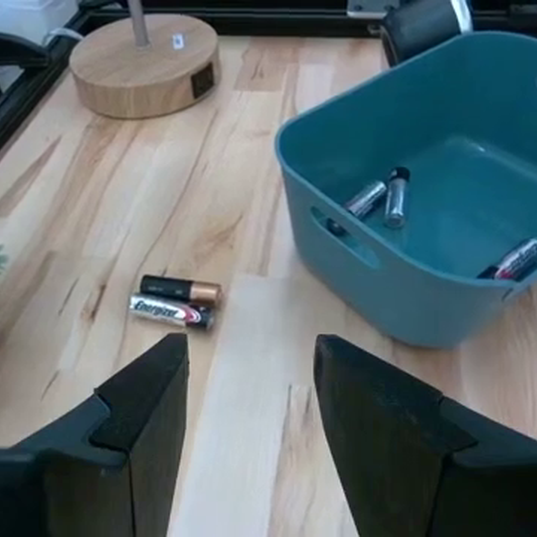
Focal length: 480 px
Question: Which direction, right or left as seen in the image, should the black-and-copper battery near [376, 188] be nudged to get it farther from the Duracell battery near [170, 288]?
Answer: Right

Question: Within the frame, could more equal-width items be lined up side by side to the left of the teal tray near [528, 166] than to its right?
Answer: Yes

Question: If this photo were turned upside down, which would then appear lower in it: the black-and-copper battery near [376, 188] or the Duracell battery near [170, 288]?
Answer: The black-and-copper battery

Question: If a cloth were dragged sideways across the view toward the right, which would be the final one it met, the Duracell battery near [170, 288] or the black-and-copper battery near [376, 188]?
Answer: The black-and-copper battery

